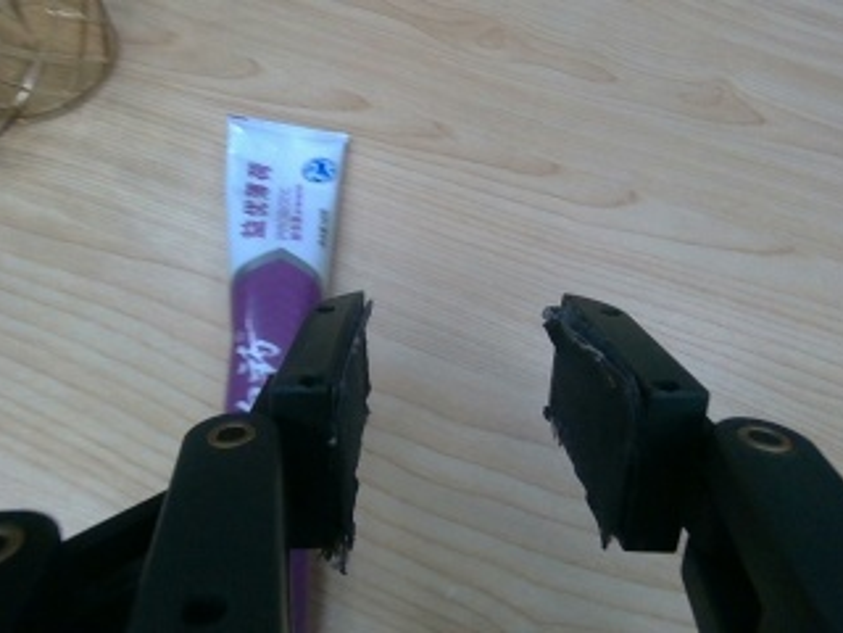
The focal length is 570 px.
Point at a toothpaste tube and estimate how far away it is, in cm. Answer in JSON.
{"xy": [283, 156], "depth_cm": 21.7}
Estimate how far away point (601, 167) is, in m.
0.237
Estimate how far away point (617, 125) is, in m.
0.246
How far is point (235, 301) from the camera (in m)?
0.180
